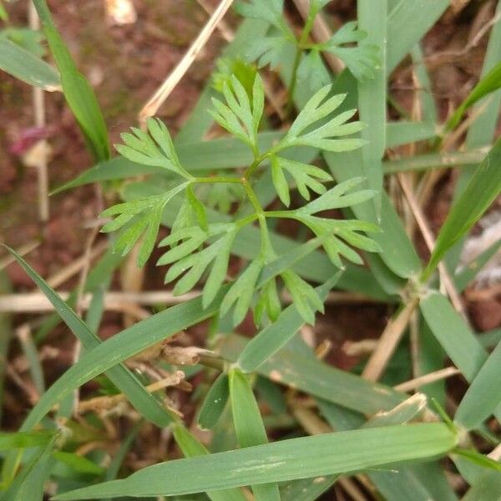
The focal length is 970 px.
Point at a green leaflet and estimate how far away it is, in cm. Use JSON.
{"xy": [277, 333], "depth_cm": 16.4}
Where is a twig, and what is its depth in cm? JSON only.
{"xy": [431, 245], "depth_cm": 18.6}
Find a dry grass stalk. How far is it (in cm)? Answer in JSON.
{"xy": [388, 342], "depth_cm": 18.3}
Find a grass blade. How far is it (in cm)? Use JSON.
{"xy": [122, 350], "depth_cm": 16.0}
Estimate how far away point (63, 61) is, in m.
0.166
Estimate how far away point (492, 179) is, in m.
0.161
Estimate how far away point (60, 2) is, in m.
0.195
